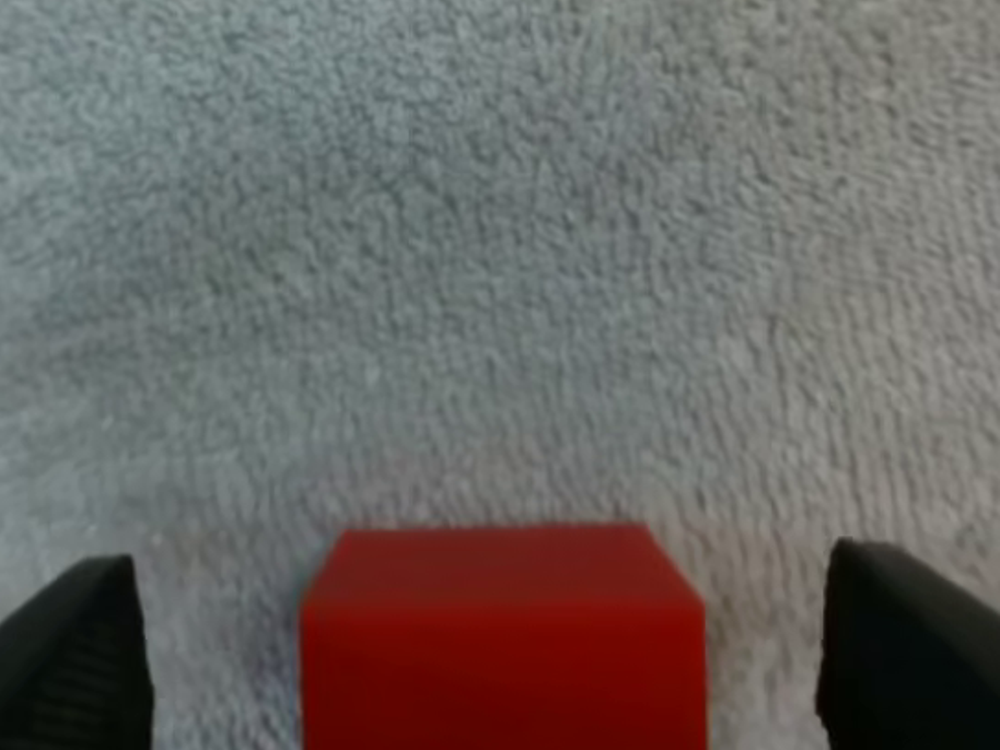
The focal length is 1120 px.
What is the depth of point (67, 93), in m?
0.144
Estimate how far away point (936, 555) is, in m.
0.151
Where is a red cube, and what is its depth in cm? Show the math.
Location: (494, 669)
Edge pixels: (302, 670), (706, 670)
Size in pixels = 706 - 302 = 404 px
True size ~ 4.0 cm
Distance from the camera = focal length * true size / size in pixels = 1120 * 4.0 / 404 = 11.1 cm
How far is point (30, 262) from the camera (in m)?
0.145
